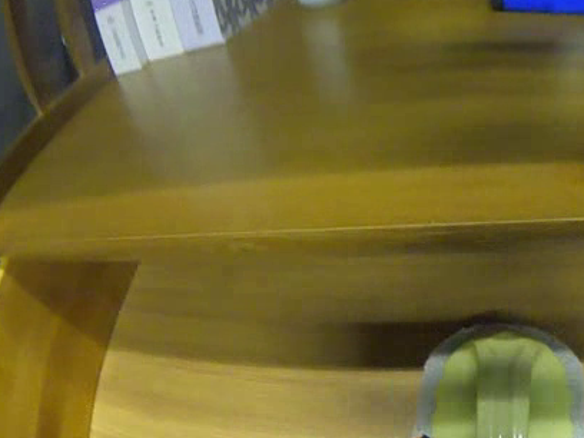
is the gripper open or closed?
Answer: can't tell, since no pair of jaws can be clearly made out.
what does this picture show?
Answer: it shows a piece of wooden furniture with some pale box- or book-like items on top and a rounded green thing with a grey rim in the lower right.
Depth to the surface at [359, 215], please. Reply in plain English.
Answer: The surface at [359, 215] sits 134mm from the camera.
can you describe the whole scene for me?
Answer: a blurry view looks down on brown wooden furniture with a smooth top surface and another wooden surface below its front edge. a few pale white and purple box- or book-like items stand at the top left, and part of something bright blue shows at the top right. a rounded green thing with a greyish rim pokes in at the bottom right.
